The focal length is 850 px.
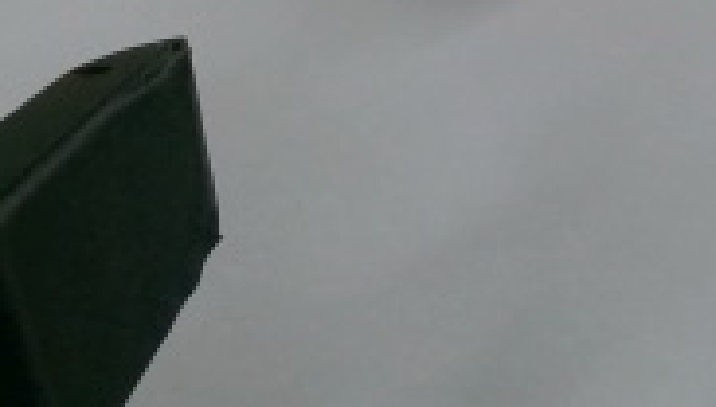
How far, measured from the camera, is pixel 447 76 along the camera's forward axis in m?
0.210

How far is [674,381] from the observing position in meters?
0.170

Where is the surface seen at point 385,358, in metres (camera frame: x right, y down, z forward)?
(0.006, 0.031, 0.174)

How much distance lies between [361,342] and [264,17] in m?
0.089

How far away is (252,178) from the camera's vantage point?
0.641 ft

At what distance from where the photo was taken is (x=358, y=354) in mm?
174

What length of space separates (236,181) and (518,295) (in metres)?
0.067

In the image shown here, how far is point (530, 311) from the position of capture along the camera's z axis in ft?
0.585

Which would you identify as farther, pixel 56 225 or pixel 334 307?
pixel 334 307

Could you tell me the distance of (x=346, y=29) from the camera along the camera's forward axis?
216 millimetres

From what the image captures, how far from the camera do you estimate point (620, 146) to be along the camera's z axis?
0.652 ft

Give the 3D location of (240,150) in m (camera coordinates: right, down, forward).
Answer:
(-0.025, -0.012, 0.199)

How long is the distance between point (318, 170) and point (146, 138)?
0.353 feet

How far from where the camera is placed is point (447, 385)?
17.1 cm

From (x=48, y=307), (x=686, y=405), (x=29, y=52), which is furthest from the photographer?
(x=29, y=52)

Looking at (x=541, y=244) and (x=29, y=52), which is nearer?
(x=541, y=244)

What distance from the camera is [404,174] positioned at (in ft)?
0.641

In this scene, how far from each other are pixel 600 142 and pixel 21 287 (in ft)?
0.505

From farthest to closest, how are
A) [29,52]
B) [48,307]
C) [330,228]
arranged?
[29,52]
[330,228]
[48,307]

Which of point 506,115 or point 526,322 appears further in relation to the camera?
point 506,115

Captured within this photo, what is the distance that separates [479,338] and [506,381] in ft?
0.035

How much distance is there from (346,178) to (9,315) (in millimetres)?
126

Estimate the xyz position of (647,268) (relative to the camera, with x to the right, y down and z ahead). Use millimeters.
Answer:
(65, 15, 183)
